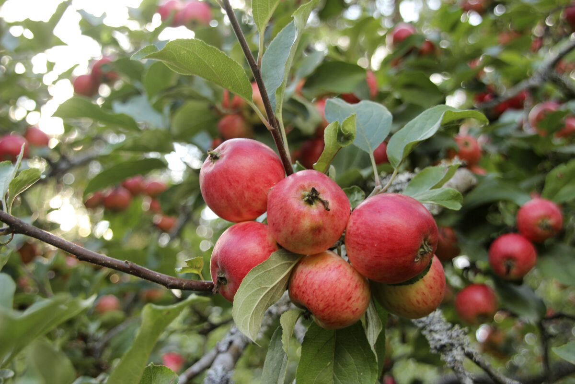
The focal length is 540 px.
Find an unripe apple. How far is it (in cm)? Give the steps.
Position in the image: (391, 238)
Opposite edges: (346, 248), (436, 227)
Span in the image = √((436 - 346)² + (248 - 227)²) = 92 px
Physical span ≈ 5.9 cm
Depth = focal length · physical span / span in the image = 540 · 5.9 / 92 = 34.6 cm
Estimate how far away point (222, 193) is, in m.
0.38
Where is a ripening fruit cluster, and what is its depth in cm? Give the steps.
Position in the image: (318, 230)
Opposite edges: (199, 184), (442, 291)
Span in the image = √((442 - 199)² + (291 - 184)²) = 266 px
Physical span ≈ 17.4 cm
Depth = focal length · physical span / span in the image = 540 · 17.4 / 266 = 35.3 cm
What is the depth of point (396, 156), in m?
0.42
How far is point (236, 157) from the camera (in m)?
0.38
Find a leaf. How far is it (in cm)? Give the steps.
Position in the image: (205, 65)
Opposite edges: (144, 48), (250, 83)
Span in the image = √((250 - 144)² + (83 - 48)²) = 112 px
Physical span ≈ 7.4 cm
Depth = focal length · physical span / span in the image = 540 · 7.4 / 112 = 35.7 cm
